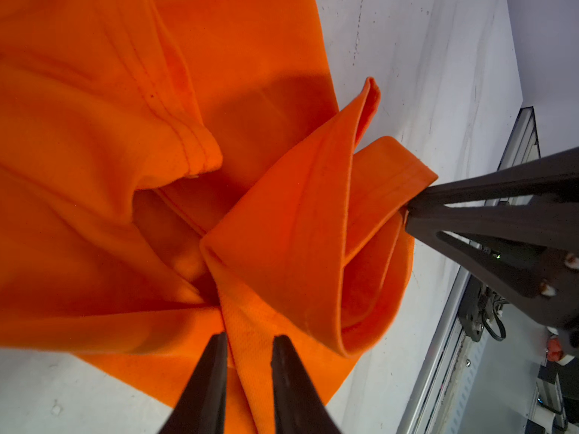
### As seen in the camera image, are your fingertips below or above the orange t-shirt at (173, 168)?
below

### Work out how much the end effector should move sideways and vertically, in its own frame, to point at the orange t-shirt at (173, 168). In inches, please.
left: 1.2 and up: 2.3

